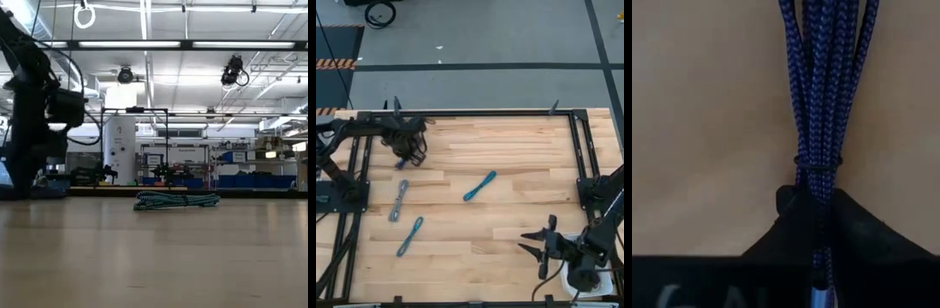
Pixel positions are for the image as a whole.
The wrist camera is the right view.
For point (633, 168) and point (858, 56), which is farther from the camera?
point (633, 168)

Camera distance of point (826, 25)? (Unit: cm)
8.0cm

How far does point (850, 23) sit from point (633, 168)? (Unit: cm)
9.8cm

Estimate depth: point (883, 55). (Unit: cm)
9.3cm

